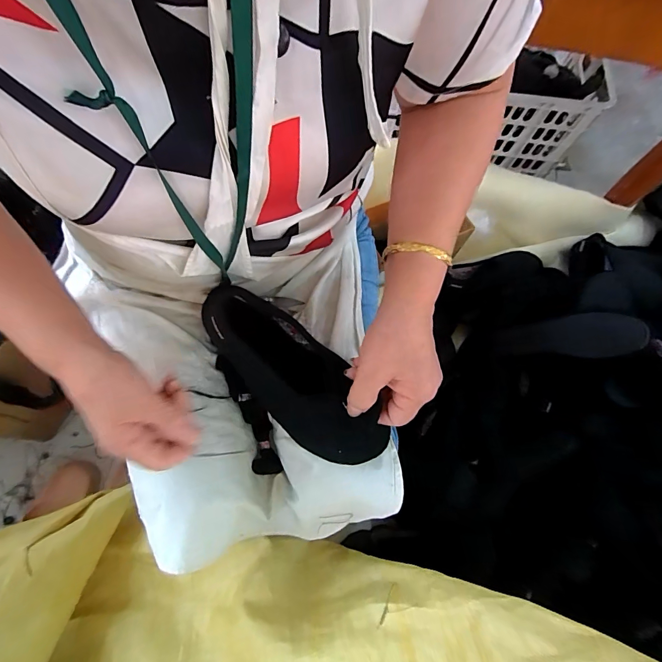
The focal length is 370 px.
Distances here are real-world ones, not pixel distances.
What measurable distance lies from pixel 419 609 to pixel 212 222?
432mm

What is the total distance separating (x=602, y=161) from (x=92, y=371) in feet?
4.35

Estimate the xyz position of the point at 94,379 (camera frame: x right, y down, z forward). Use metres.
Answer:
(-0.187, 0.038, 0.280)

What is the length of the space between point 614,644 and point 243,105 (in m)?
0.47

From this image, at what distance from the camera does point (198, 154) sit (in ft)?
0.75

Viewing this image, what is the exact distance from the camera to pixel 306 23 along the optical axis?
0.18m

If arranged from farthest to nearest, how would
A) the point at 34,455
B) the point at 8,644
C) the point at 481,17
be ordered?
the point at 34,455 → the point at 8,644 → the point at 481,17

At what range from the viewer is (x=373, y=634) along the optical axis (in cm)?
40.1

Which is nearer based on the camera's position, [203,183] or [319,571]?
[203,183]

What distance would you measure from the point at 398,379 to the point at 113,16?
27.8cm

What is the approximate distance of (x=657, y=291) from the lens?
789mm

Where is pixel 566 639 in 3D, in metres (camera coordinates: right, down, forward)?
(0.196, 0.261, 0.325)

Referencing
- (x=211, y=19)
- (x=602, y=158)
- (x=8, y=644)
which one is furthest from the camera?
(x=602, y=158)

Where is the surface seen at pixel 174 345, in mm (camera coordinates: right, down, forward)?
(-174, 16, 398)

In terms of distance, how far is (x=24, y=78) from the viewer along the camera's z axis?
17.3cm

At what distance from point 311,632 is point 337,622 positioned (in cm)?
3.4

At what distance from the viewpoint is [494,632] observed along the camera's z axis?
1.159ft

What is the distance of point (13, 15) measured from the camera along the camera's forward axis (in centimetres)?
15.5

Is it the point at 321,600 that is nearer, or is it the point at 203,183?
the point at 203,183

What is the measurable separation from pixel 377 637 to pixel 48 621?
1.333 ft

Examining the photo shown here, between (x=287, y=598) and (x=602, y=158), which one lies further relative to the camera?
(x=602, y=158)

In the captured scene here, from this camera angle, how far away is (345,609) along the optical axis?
43.3cm

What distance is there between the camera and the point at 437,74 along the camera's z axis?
0.28 m
